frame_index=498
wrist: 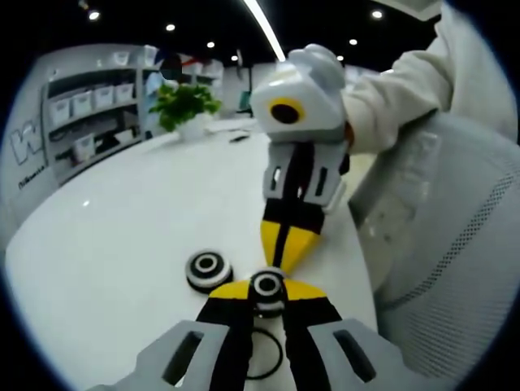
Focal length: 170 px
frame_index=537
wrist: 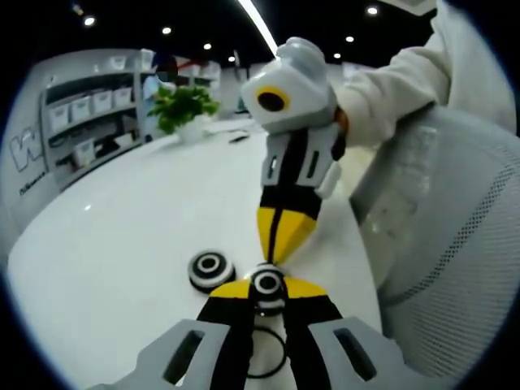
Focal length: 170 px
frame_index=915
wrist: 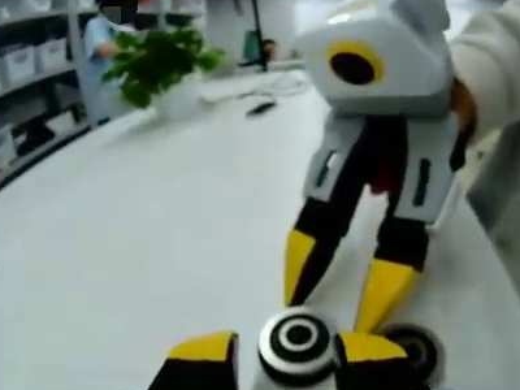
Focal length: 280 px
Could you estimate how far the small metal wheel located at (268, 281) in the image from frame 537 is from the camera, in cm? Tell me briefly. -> Somewhere near 12.0 centimetres.
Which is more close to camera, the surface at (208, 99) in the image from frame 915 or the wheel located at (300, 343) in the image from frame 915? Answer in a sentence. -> It looks like the wheel located at (300, 343) in the image from frame 915 is nearer.
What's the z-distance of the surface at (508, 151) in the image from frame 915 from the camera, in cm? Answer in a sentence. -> The camera is 19.0 centimetres from the surface at (508, 151) in the image from frame 915.
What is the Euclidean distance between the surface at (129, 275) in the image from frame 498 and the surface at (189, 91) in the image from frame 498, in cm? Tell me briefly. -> 75.2 centimetres
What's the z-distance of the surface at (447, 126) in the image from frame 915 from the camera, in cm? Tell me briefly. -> Roughly 11.8 centimetres from the viewpoint.
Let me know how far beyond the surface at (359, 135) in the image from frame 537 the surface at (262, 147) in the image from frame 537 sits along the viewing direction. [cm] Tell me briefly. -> Approximately 36.1 centimetres.
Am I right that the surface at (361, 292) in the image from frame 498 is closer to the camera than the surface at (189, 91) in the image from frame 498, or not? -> Yes
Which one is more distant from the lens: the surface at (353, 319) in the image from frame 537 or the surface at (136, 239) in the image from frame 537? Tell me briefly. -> Farther: the surface at (136, 239) in the image from frame 537
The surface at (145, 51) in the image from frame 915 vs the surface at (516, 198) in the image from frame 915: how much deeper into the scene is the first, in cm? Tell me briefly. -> Looks like 44.5 centimetres.
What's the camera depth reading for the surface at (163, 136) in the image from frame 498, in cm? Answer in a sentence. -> The depth is 107.2 centimetres.
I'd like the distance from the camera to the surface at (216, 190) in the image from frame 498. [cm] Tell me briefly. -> Around 29.3 centimetres.
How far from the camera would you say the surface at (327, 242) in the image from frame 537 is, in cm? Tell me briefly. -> Maybe 18.0 centimetres.
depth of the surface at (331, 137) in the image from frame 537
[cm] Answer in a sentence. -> Its depth is about 13.1 centimetres.
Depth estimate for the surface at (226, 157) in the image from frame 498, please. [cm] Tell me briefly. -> Maybe 46.9 centimetres.
